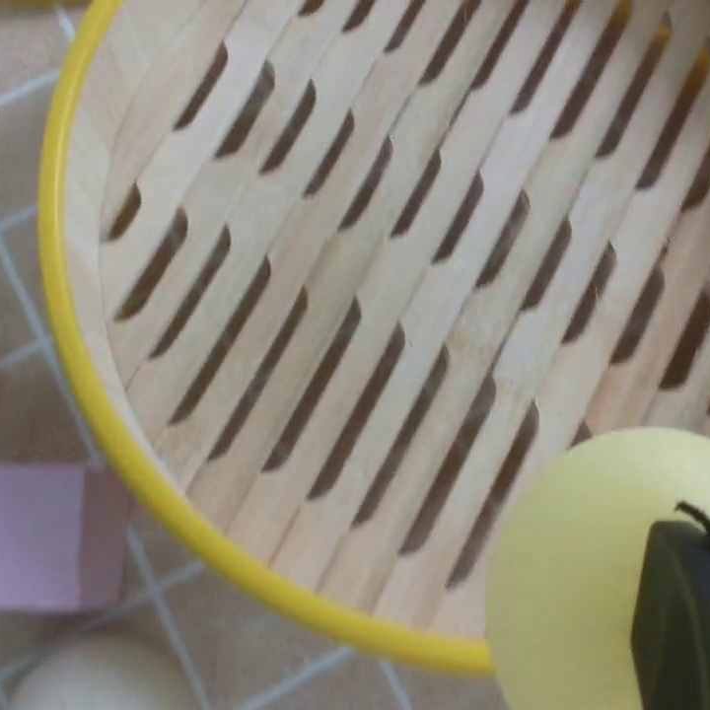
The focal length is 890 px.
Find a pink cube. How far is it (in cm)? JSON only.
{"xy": [36, 516], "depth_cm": 22.0}
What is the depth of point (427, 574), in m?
0.226
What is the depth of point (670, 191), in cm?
25.5
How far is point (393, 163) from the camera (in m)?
0.256
